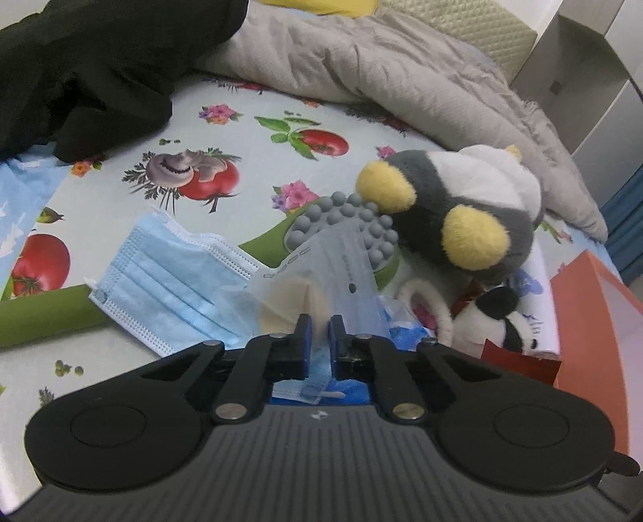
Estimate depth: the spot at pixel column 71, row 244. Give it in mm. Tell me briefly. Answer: About 195 mm from the camera.
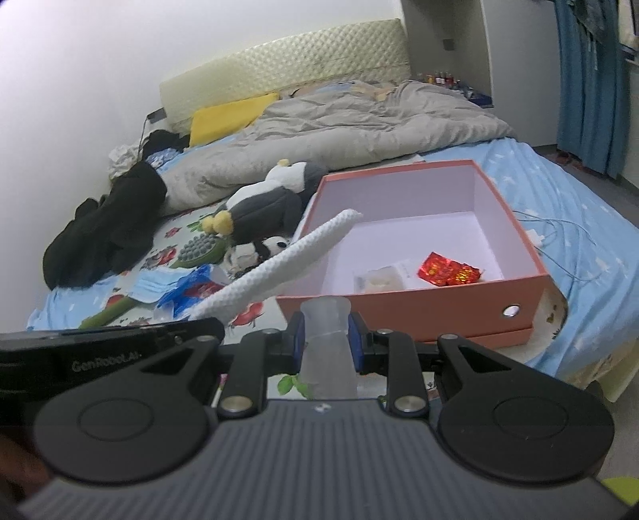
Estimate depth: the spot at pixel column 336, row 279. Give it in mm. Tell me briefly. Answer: About 504 mm from the camera.
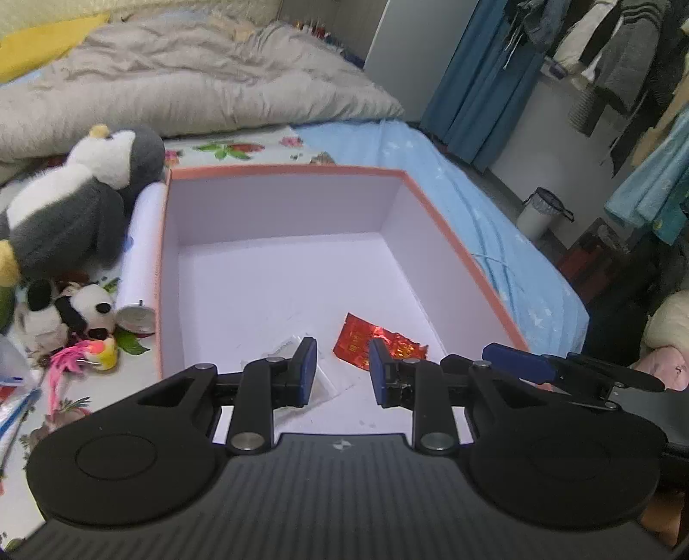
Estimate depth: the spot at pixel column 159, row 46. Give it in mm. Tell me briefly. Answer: About 605 mm from the camera.
